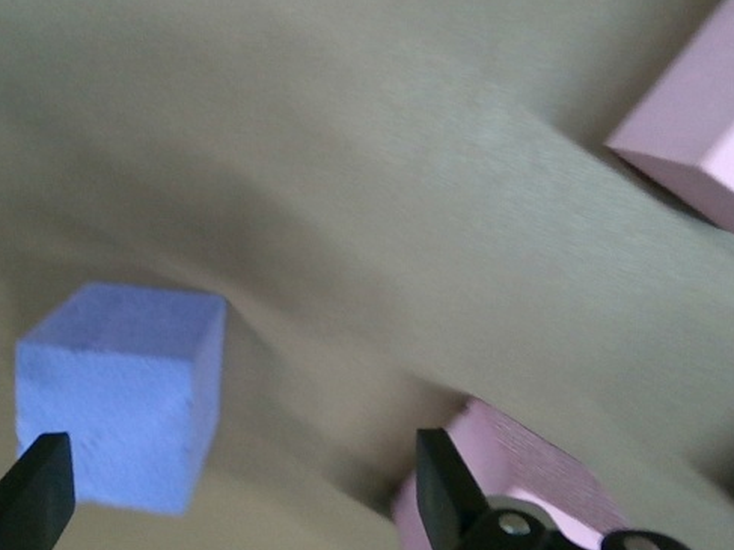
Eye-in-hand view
With respect to the pink block at (691, 136), the blue block at (118, 369) is positioned to the left in the frame.
The vertical direction in the picture that takes the pink block at (691, 136) to the blue block at (118, 369) is down.
